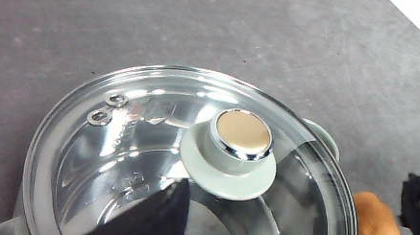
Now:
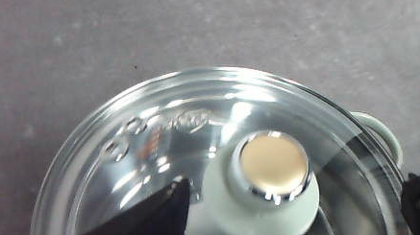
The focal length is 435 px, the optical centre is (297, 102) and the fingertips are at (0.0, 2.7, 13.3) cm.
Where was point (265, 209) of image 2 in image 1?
[231, 171]
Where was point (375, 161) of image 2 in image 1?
[324, 167]
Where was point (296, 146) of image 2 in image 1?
[262, 123]
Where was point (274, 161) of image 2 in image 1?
[244, 130]
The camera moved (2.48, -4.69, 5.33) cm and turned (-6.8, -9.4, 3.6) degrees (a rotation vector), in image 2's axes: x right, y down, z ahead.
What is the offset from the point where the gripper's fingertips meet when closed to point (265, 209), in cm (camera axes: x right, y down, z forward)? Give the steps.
Match in image 1: (231, 171)
Lens distortion: small
With the camera's turn undone = (231, 171) rotated by (6.8, 9.4, -3.6) degrees = (306, 120)
Disparity in y = 120 − 209 = -89 px
Pixels from centre = 120 − 102 = 18 px
Depth = (focal length × move down − pixels from centre × move ahead) ÷ disparity = (435 × (-4.69) − 18 × 5.33) ÷ (-89) = (-2040.15 − 95.94) ÷ (-89) = -2136.09 ÷ (-89) = 24.0 cm
Right of the camera = (x − centre x) × depth ÷ focal length = (265 − 297) × 24.0 ÷ 435 = -1.8 cm
Down from the camera = (y − centre y) × depth ÷ focal length = (209 − 102) × 24.0 ÷ 435 = 5.9 cm
Offset = (right, down, depth) − fingertips = (-1.8, 5.9, 24.0) − (0.0, 2.7, 13.3) = (-1.8, 3.2, 10.7) cm
Would the fingertips close on that exact spot? no
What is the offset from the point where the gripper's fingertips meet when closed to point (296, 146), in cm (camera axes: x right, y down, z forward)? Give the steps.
Match in image 1: (262, 123)
Lens distortion: small
With the camera's turn undone = (262, 123) rotated by (6.8, 9.4, -3.6) degrees = (333, 71)
Disparity in y = 71 − 146 = -75 px
Pixels from centre = 71 − 102 = -31 px
Depth = (focal length × move down − pixels from centre × move ahead) ÷ disparity = (435 × (-4.69) − (-31) × 5.33) ÷ (-75) = (-2040.15 − (-165.23)) ÷ (-75) = -1874.92 ÷ (-75) = 25.0 cm
Right of the camera = (x − centre x) × depth ÷ focal length = (296 − 297) × 25.0 ÷ 435 = -0.1 cm
Down from the camera = (y − centre y) × depth ÷ focal length = (146 − 102) × 25.0 ÷ 435 = 2.5 cm
Offset = (right, down, depth) − fingertips = (-0.1, 2.5, 25.0) − (0.0, 2.7, 13.3) = (-0.1, -0.2, 11.7) cm
Would the fingertips close on that exact spot? no
